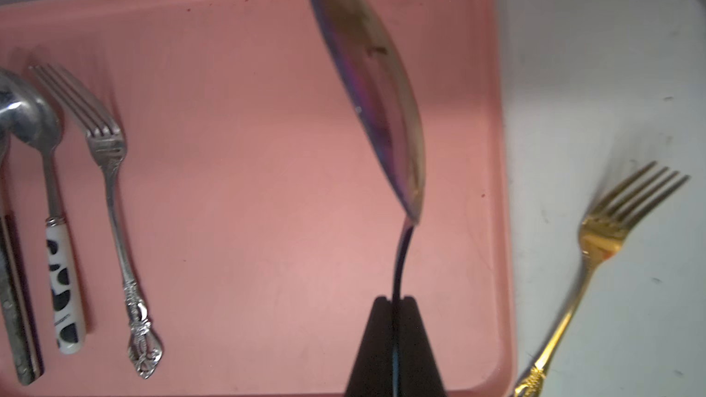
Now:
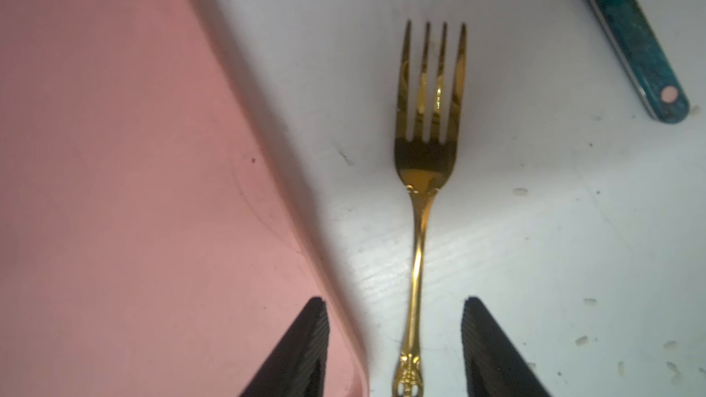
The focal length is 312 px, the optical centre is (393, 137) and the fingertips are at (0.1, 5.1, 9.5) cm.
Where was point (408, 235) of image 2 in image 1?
[568, 284]
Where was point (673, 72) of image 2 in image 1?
out of view
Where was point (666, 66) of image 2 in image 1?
out of view
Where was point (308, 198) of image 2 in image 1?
[508, 236]
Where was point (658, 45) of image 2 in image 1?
out of view
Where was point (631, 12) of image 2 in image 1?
out of view
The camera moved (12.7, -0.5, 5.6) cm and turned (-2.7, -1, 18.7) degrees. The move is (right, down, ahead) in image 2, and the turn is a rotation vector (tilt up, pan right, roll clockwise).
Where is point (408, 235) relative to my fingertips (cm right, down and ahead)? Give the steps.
In image 1: (568, 284)
Lens distortion: small
With the camera's turn undone = (568, 284) rotated by (2.7, 1, -18.7) degrees = (608, 204)
Shift in x = 608 - 408 = 200 px
Pixels from centre = 608 - 393 = 215 px
Depth = (focal length · move right - pixels from centre · move ahead) / shift = (312 · 12.7 - 215 · 5.6) / 200 = (3962.4 - 1204) / 200 = 2758.4 / 200 = 13.8 cm
Right of the camera ≈ 0.7 cm
Down from the camera ≈ 4.1 cm
From the fingertips = (right, down, depth) - fingertips = (0.7, 4.1, 13.8) - (0.1, 5.1, 9.5) = (0.6, -1.0, 4.3) cm
Would closing now pinch that exact spot? no
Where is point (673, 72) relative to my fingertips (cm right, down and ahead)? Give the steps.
In image 1: out of view, so can't triangulate
Estimated depth ≈ 11.7 cm
Right of the camera ≈ 10.5 cm
Down from the camera ≈ -2.2 cm
From the fingertips = (right, down, depth) - fingertips = (10.5, -2.2, 11.7) - (0.1, 5.1, 9.5) = (10.4, -7.3, 2.2) cm
Would closing now pinch that exact spot? no
